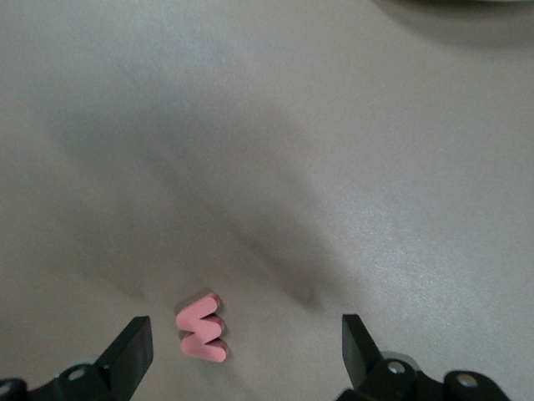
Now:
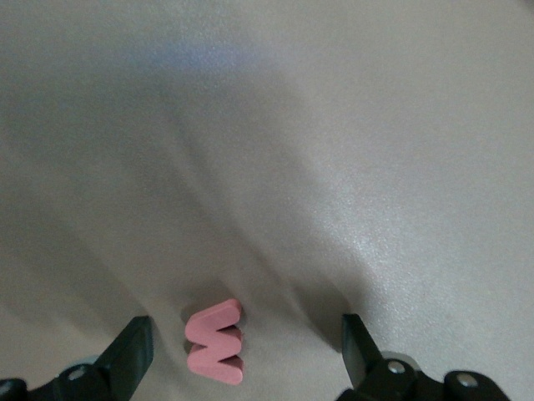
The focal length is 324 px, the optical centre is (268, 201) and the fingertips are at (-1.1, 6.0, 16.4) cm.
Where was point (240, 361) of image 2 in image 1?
[223, 342]
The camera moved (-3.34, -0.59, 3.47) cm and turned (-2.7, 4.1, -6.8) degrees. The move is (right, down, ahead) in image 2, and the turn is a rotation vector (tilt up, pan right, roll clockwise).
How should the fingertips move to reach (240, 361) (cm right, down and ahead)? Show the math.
Match in image 1: (223, 342)
Lens distortion: small
Corrected for the turn = (223, 342) rotated by (2.7, -4.1, 6.8) degrees = (185, 318)
Disparity in x = 185 − 240 = -55 px
Pixels from centre = 185 − 268 = -83 px
Depth = (focal length × move right − pixels from centre × move ahead) ÷ disparity = (324 × (-3.34) − (-83) × 3.47) ÷ (-55) = (-1082.16 − (-288.01)) ÷ (-55) = -794.15 ÷ (-55) = 14.4 cm
Right of the camera = (x − centre x) × depth ÷ focal length = (240 − 268) × 14.4 ÷ 324 = -1.2 cm
Down from the camera = (y − centre y) × depth ÷ focal length = (361 − 201) × 14.4 ÷ 324 = 7.1 cm
Offset = (right, down, depth) − fingertips = (-1.2, 7.1, 14.4) − (-1.1, 6.0, 16.4) = (-0.1, 1.1, -2.0) cm
If I closed now, would that point be between the fingertips? yes
